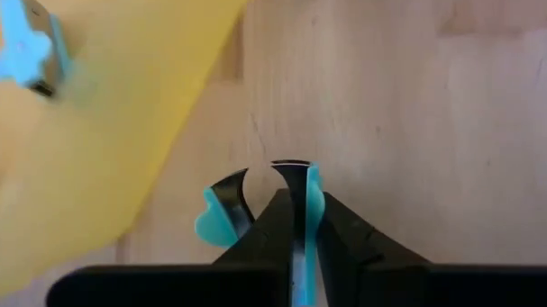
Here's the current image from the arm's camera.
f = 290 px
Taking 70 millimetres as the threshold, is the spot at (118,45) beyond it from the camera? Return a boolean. True
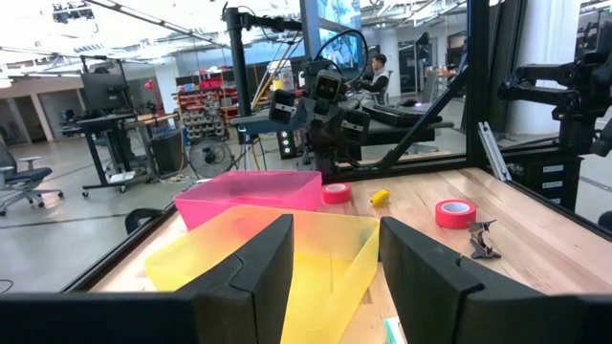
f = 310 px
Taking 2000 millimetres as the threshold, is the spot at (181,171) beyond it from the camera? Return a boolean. True
